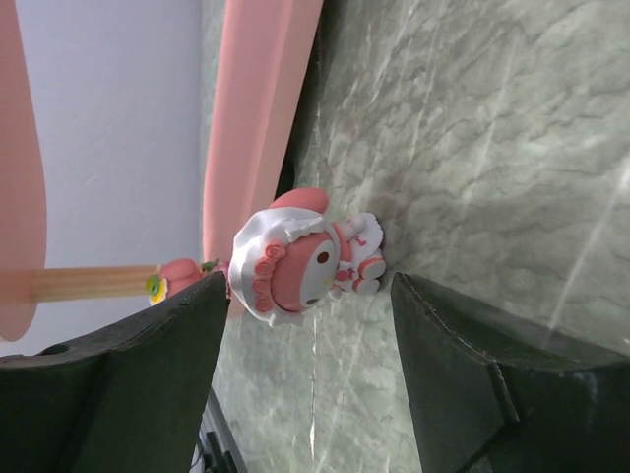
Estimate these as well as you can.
Depth reading at the pink-and-white toy at (293,256) (mm)? 139
For alignment with the pink-and-white toy at (293,256), what lateral step should the arm take (mm)? left by 5
